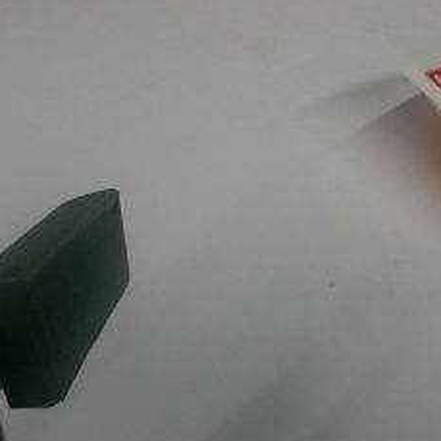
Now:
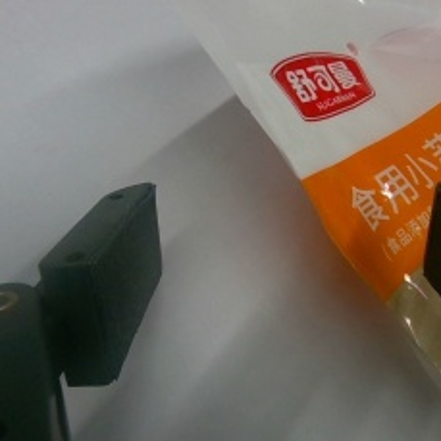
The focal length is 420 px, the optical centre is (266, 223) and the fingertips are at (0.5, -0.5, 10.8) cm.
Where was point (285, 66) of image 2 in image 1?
[433, 72]
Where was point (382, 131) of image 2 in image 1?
out of view
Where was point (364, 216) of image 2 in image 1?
out of view
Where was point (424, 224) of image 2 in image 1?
out of view
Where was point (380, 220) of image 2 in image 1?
out of view
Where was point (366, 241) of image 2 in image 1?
out of view
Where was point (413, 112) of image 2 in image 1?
out of view
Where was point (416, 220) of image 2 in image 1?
out of view
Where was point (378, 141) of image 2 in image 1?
out of view
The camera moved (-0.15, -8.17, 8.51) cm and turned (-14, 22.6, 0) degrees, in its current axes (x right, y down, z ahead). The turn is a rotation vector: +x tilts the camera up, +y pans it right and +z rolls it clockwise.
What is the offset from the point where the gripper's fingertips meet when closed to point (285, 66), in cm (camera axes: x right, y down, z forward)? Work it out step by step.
Same point in image 1: (433, 72)
Lens distortion: small
Corrected for the turn = (433, 72) rotated by (14, -22.6, 0) degrees = (268, -41)
Shift in y = -41 - 66 = -107 px
Pixels from centre = -41 - 223 = -264 px
Depth = (focal length · move down - pixels from centre · move ahead) / shift = (420 · (-8.17) - (-264) · 8.51) / (-107) = (-3431.4 - (-2246.64)) / (-107) = -1184.76 / (-107) = 11.1 cm
Right of the camera = (x - centre x) · depth / focal length = (285 - 266) · 11.1 / 420 = 0.5 cm
Down from the camera = (y - centre y) · depth / focal length = (66 - 223) · 11.1 / 420 = -4.1 cm
Offset = (right, down, depth) - fingertips = (0.5, -4.1, 11.1) - (0.5, -0.5, 10.8) = (0.0, -3.6, 0.3) cm
Would the fingertips close on that exact spot? no
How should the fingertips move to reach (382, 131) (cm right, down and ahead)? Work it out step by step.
Same point in image 1: out of view, so can't triangulate
Estimated depth ≈ 12.2 cm
Right of the camera = (x - centre x) · depth / focal length = (382 - 266) · 12.2 / 420 = 3.4 cm
Down from the camera = (y - centre y) · depth / focal length = (131 - 223) · 12.2 / 420 = -2.7 cm
Offset = (right, down, depth) - fingertips = (3.4, -2.7, 12.2) - (0.5, -0.5, 10.8) = (2.9, -2.2, 1.4) cm
Would the fingertips close on that exact spot? no
